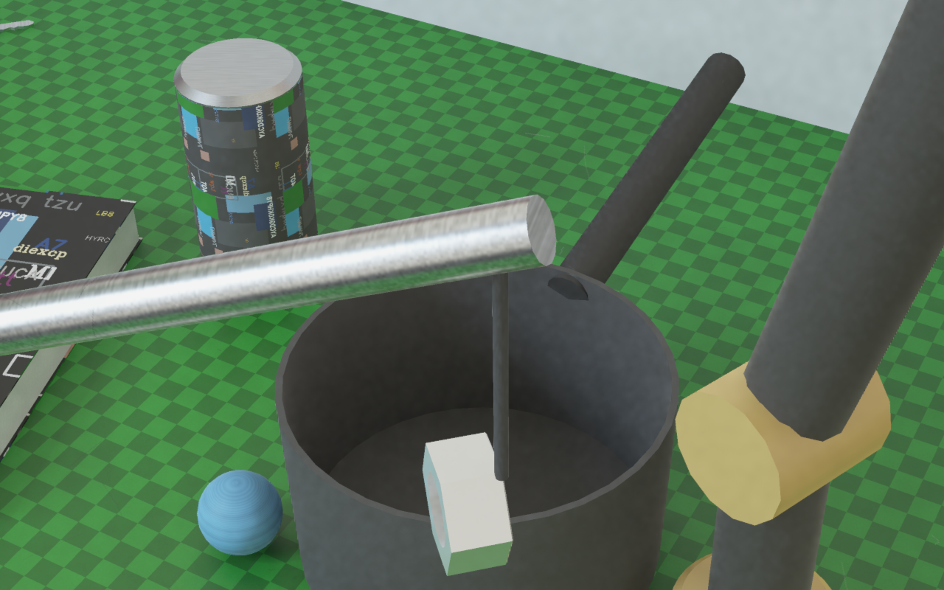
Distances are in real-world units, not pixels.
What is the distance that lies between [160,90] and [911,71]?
0.684m

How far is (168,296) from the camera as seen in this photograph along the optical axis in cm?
32.4

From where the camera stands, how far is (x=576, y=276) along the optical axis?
725 millimetres

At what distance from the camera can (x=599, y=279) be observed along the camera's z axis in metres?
0.733

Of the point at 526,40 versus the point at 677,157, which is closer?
the point at 677,157

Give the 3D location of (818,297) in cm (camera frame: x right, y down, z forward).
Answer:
(11.1, 0.1, 51.1)

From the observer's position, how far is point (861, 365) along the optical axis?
52.8cm

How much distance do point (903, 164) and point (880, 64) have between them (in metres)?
0.029

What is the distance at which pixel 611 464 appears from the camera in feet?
2.489

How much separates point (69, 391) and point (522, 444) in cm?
23.4

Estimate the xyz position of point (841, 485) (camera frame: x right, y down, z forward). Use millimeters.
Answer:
(174, 90, 751)

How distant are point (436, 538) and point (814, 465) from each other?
244 millimetres

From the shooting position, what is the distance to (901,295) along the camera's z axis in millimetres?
501

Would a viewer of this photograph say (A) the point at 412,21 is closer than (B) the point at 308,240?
No

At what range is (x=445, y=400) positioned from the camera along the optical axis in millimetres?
786

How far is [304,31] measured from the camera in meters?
1.096

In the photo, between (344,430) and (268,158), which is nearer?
(344,430)
